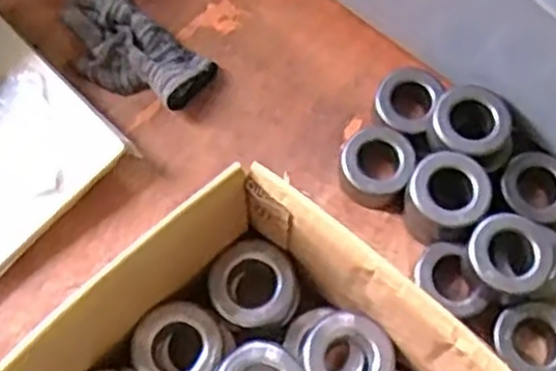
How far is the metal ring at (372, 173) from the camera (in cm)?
65.1
